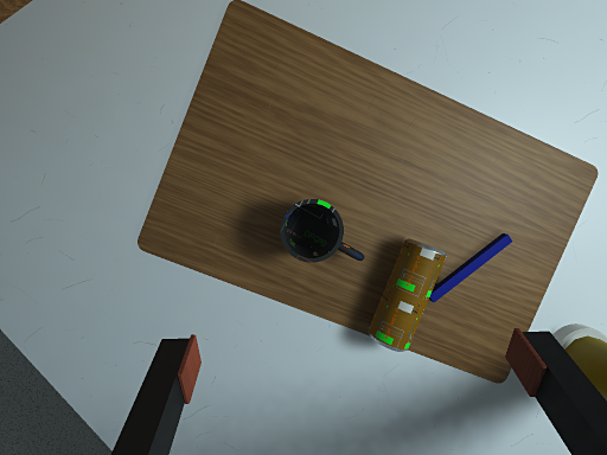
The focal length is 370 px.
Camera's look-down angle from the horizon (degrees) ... 83 degrees
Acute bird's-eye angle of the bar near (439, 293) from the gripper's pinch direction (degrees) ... 36 degrees
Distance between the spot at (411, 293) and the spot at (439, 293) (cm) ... 7 cm
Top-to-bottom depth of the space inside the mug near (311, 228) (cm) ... 6 cm
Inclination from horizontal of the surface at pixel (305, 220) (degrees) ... 0 degrees
